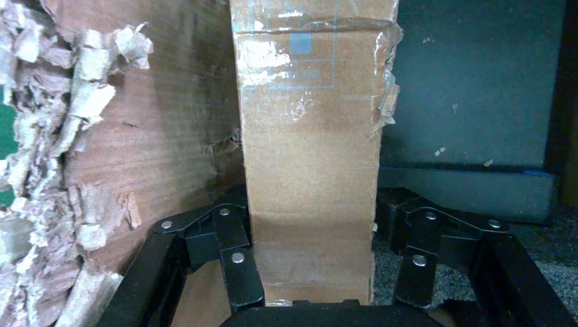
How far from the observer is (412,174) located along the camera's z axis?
0.955 feet

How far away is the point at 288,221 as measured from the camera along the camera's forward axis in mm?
122

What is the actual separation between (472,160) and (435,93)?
0.249 feet

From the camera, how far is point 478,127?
288mm

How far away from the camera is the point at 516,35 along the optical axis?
0.878 ft

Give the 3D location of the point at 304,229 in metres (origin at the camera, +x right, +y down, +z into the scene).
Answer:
(0.006, 0.026, 0.123)

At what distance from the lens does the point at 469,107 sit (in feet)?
0.94

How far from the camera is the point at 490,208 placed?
276 mm

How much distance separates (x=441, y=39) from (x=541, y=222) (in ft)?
0.63

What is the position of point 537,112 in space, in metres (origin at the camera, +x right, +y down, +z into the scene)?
(0.233, -0.052, 0.276)

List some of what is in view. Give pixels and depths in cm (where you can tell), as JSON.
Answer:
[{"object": "torn carton wall", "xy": [170, 137]}, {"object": "taped box", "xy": [311, 150], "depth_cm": 11.3}]

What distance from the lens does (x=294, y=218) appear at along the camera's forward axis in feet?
0.40

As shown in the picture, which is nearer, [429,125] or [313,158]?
[313,158]

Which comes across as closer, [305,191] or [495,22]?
[305,191]

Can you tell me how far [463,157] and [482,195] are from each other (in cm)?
4.2

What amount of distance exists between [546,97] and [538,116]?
0.057 feet

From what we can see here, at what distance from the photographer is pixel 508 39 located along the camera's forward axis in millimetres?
269
